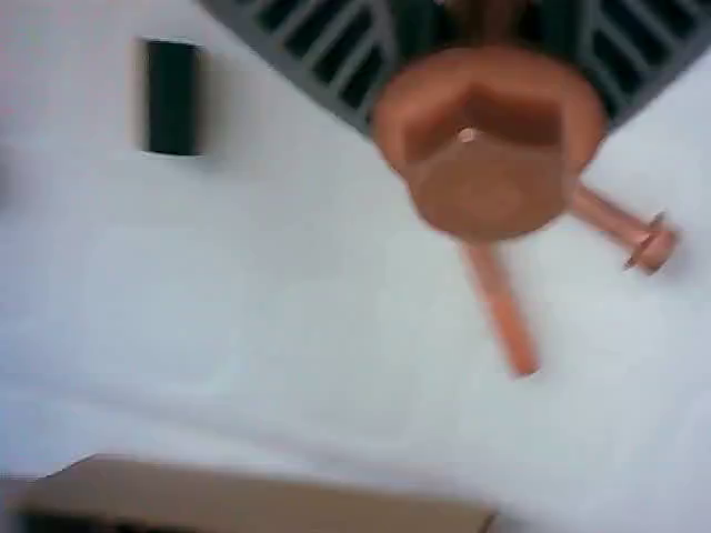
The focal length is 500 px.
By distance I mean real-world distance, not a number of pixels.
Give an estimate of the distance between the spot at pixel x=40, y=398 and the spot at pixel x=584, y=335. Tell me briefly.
The distance is about 0.540 m.
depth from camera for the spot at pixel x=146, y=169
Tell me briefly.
It's 0.480 m away.
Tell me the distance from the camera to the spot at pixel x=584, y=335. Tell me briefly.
About 0.468 m from the camera.
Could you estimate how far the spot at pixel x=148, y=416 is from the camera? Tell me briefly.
0.516 m from the camera.
